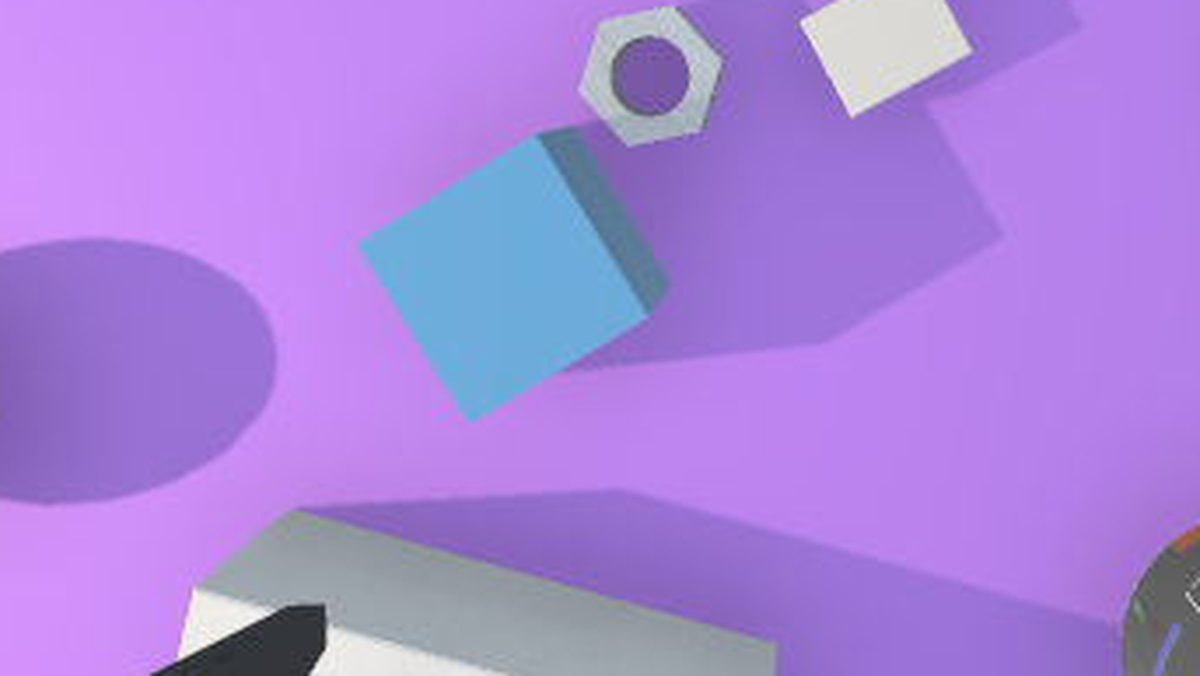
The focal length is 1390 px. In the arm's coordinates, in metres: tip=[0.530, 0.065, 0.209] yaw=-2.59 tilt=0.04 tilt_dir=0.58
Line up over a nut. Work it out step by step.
Nut: at (610, 64)
Where the gripper would land: (800, 304)
Gap right in the picture ≈ -0.046 m
Gap up in the picture ≈ 0.064 m
Picture right, in the arm's axes = (cos(yaw), sin(yaw)) = (cos(-2.59), sin(-2.59)) = (-0.852, -0.524)
Picture up, in the arm's axes = (-sin(yaw), cos(yaw)) = (0.524, -0.852)
Move = gap right × picture right + gap up × picture up = -0.046 × (-0.852, -0.524) + 0.064 × (0.524, -0.852) = (0.073, -0.030) m
Target = tip + move = (0.530, 0.065) + (0.073, -0.030) = (0.603, 0.035) m
Distance to move = √(0.073² + (-0.030)²) = 0.079 m
Lined up before the move (within 0.02 m)? 0.079 ≥ 0.02, so no
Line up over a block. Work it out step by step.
Block: at (886, 36)
Where the gripper would land: (800, 304)
Gap right in the picture ≈ 0.022 m
Gap up in the picture ≈ 0.070 m
Picture right, in the arm's axes = (cos(yaw), sin(yaw)) = (cos(-2.59), sin(-2.59)) = (-0.852, -0.524)
Picture up, in the arm's axes = (-sin(yaw), cos(yaw)) = (0.524, -0.852)
Move = gap right × picture right + gap up × picture up = 0.022 × (-0.852, -0.524) + 0.070 × (0.524, -0.852) = (0.018, -0.071) m
Target = tip + move = (0.530, 0.065) + (0.018, -0.071) = (0.548, -0.006) m
Distance to move = √(0.018² + (-0.071)²) = 0.073 m
Lined up before the move (within 0.02 m)? 0.073 ≥ 0.02, so no
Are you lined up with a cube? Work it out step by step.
Cube: at (516, 271)
Where the gripper would land: (800, 304)
Gap right in the picture ≈ -0.064 m
Gap up in the picture ≈ 0.016 m
Picture right, in the arm's axes = (cos(yaw), sin(yaw)) = (cos(-2.59), sin(-2.59)) = (-0.852, -0.524)
Picture up, in the arm's axes = (-sin(yaw), cos(yaw)) = (0.524, -0.852)
Move = gap right × picture right + gap up × picture up = -0.064 × (-0.852, -0.524) + 0.016 × (0.524, -0.852) = (0.063, 0.020) m
Target = tip + move = (0.530, 0.065) + (0.063, 0.020) = (0.593, 0.085) m
Distance to move = √(0.063² + 0.020²) = 0.066 m
Lined up (within 0.02 m)? 0.066 ≥ 0.02, so no
